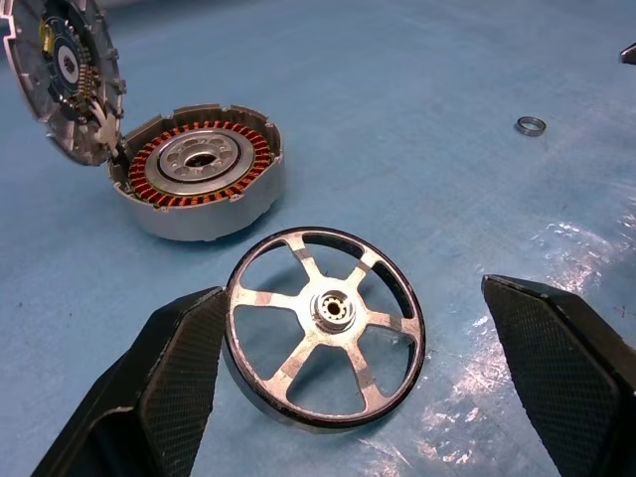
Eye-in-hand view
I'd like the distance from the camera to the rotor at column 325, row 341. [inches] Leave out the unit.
5.9
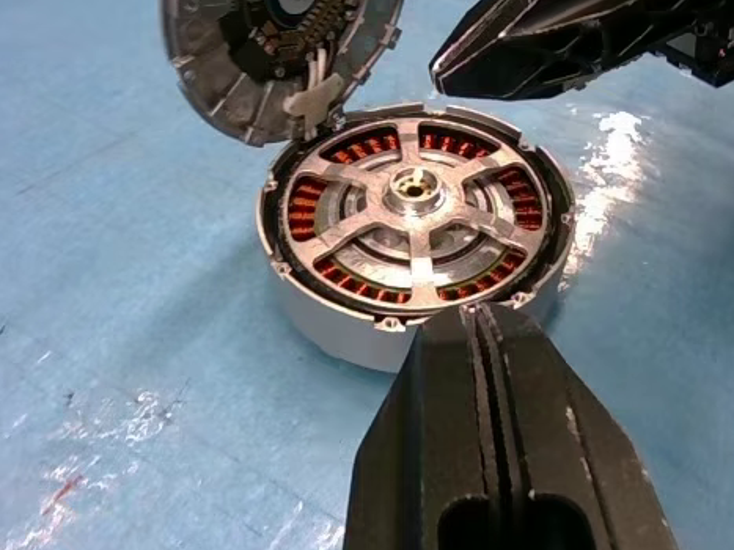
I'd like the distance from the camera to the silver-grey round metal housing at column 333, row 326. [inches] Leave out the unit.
6.5
